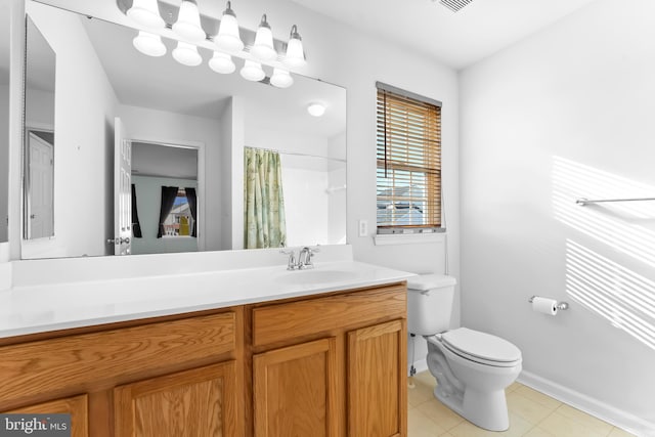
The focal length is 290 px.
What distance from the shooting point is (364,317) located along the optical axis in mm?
1263

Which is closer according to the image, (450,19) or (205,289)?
(205,289)

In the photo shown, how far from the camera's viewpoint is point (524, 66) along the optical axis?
2062 millimetres

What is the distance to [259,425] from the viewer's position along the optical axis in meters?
1.03

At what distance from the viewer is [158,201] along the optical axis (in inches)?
54.5

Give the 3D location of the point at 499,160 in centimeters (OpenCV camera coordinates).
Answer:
(129, -44, 220)

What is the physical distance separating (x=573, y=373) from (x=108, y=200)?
9.00ft

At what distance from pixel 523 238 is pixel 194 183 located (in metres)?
2.14

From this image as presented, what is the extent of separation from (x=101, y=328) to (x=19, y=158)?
0.84 m

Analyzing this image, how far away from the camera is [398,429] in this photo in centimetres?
138

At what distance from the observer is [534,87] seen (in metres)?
2.01

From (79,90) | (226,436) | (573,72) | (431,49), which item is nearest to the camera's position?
(226,436)

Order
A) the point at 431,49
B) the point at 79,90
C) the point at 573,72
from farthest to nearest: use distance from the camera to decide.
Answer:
the point at 431,49, the point at 573,72, the point at 79,90

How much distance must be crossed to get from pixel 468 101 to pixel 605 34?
0.86m

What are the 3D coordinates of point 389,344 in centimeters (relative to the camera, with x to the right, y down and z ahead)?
(28, 57, 134)

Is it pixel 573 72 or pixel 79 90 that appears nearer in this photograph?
pixel 79 90

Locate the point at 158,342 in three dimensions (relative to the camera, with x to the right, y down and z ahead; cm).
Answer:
(-50, 37, 87)

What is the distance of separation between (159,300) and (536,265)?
2.23 metres

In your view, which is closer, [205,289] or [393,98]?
[205,289]

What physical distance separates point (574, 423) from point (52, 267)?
2.70 m

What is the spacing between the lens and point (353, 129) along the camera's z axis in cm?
194

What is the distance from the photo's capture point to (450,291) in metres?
2.02

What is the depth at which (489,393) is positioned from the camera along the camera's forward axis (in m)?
1.62
